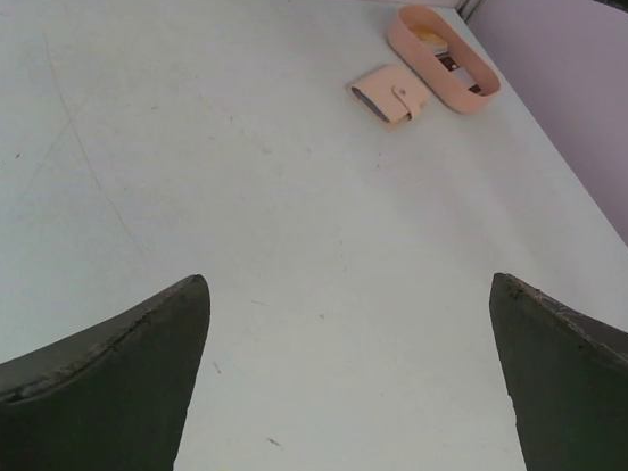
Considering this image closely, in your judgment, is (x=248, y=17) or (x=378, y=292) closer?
(x=378, y=292)

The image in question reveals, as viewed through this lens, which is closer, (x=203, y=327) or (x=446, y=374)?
(x=203, y=327)

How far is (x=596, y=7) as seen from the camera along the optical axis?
0.712 metres

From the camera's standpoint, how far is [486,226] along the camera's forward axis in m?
0.592

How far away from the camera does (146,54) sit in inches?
20.89

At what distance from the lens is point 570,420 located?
0.091m

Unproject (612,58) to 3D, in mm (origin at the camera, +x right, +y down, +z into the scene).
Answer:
(462, -274, 710)

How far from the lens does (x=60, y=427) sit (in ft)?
0.255

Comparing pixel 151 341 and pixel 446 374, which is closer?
pixel 151 341

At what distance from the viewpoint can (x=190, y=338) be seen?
13.3 centimetres

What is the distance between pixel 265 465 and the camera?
0.368 meters

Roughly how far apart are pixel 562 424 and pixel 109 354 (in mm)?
88

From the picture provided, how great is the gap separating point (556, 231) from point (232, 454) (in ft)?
1.662

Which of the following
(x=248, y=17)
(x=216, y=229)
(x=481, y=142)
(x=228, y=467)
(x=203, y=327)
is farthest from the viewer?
(x=481, y=142)

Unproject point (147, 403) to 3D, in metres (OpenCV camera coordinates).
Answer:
(-0.035, 0.036, 0.107)

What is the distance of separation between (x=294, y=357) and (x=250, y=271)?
0.085 meters

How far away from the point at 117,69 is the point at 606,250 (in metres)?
0.663

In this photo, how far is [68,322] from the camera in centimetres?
37.0

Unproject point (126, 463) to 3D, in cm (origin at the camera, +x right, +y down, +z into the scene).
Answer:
(-3.6, 4.4, 9.9)

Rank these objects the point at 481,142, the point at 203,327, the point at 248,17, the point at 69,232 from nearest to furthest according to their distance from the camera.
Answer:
the point at 203,327 → the point at 69,232 → the point at 248,17 → the point at 481,142

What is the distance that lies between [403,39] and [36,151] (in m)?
0.497

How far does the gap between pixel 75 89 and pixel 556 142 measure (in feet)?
2.409

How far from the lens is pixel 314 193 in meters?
0.517
